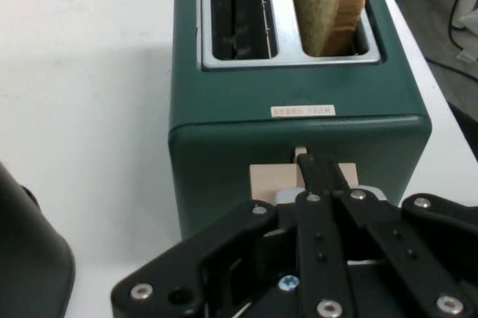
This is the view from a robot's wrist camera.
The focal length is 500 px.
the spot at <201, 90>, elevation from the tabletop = 0.162 metres
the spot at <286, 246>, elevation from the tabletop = 0.212 metres
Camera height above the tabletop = 0.348 metres
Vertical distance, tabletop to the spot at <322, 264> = 0.242 metres
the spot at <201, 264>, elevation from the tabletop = 0.234 metres
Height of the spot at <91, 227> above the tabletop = 0.000 metres
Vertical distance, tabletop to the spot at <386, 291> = 0.238 metres
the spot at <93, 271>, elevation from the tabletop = 0.000 metres
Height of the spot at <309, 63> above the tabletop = 0.163 metres
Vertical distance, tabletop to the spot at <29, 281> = 0.062 metres
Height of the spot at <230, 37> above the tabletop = 0.075 metres
